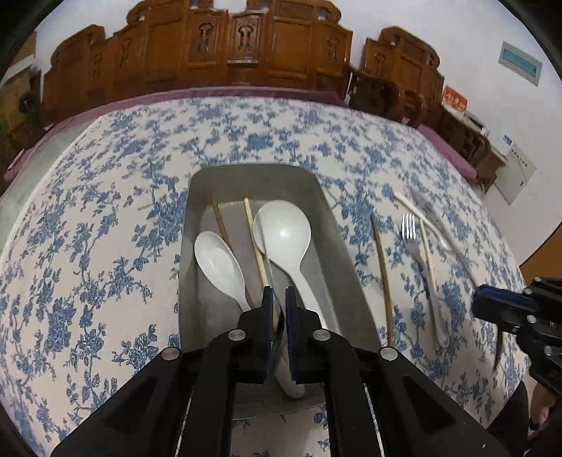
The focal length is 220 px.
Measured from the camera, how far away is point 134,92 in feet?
2.630

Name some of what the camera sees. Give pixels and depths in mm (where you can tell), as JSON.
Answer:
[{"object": "metal fork", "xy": [415, 246], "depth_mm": 250}, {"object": "blue-flowered tablecloth", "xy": [88, 246]}, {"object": "cloth", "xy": [410, 298], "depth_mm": 201}, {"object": "small white spoon", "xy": [218, 260], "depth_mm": 181}, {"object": "brown chopstick", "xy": [221, 225], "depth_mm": 221}, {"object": "large white spoon", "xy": [285, 232], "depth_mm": 205}]

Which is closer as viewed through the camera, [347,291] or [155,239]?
[347,291]

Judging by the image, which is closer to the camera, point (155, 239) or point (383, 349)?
point (383, 349)

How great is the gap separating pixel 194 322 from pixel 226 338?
82 millimetres

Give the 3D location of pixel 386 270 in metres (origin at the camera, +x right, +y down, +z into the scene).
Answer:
(0.119, 0.035, 0.221)

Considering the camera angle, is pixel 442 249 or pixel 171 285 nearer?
pixel 171 285

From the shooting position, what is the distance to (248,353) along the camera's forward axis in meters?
0.074

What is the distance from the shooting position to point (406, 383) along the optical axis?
51 millimetres

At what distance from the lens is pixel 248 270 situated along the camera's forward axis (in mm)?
195

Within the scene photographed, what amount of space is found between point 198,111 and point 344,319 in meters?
0.495

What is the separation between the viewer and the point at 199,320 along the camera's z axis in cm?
15.8

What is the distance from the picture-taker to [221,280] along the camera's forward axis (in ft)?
0.581

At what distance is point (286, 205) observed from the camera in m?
0.214

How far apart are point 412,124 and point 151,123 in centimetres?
92.1

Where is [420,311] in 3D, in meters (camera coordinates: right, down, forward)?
(0.155, 0.080, 0.194)

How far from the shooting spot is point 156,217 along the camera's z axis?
0.219 meters

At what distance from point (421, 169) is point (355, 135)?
6.89 inches
